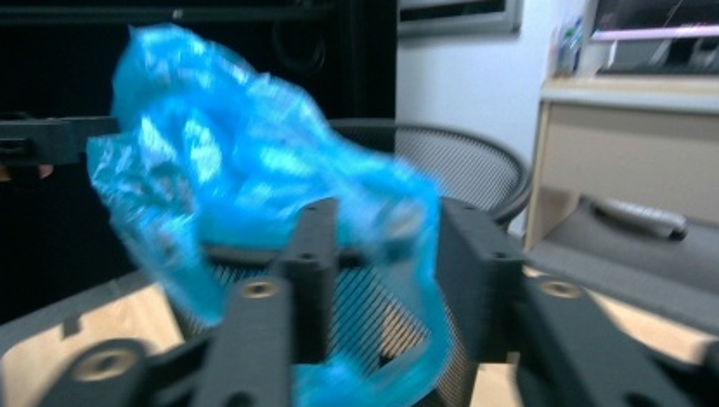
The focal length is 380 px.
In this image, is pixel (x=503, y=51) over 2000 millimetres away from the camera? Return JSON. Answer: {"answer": false}
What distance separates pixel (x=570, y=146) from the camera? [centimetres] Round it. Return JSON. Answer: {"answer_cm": 143}
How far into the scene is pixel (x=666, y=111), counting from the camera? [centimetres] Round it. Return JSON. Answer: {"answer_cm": 118}
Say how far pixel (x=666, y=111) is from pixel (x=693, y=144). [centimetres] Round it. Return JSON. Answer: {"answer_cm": 13}
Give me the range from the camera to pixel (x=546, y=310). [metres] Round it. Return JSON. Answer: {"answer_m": 0.06}
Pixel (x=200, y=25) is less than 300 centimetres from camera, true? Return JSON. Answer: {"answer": true}
